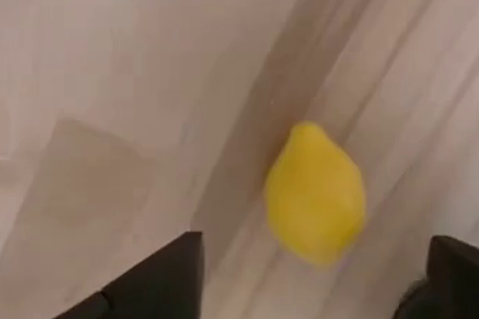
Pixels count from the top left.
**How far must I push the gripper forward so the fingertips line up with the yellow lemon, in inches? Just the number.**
3

